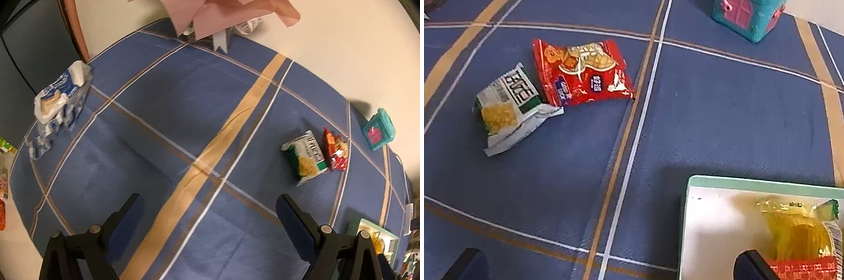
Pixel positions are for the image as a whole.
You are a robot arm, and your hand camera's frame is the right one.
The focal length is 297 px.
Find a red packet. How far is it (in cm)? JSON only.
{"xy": [583, 72], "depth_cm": 23.1}
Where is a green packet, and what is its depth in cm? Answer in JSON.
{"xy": [513, 109], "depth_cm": 22.5}
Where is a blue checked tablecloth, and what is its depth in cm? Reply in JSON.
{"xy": [724, 113], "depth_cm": 24.7}
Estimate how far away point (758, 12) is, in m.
0.27
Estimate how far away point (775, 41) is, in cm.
30.6
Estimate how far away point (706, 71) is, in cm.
27.3
